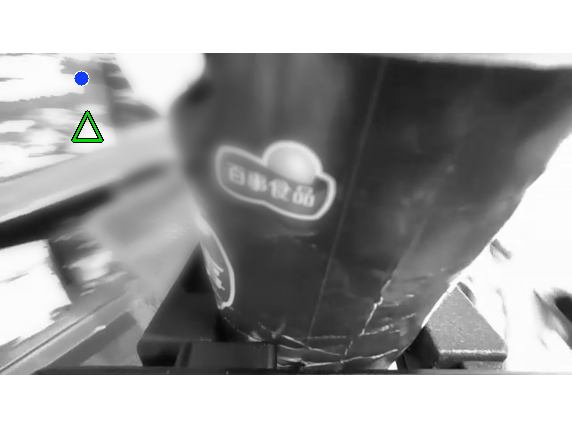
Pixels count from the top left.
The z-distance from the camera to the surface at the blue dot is 34.6 centimeters.
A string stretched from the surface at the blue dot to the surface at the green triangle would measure 6.2 centimeters.
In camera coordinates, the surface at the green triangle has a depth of 38.2 centimeters.
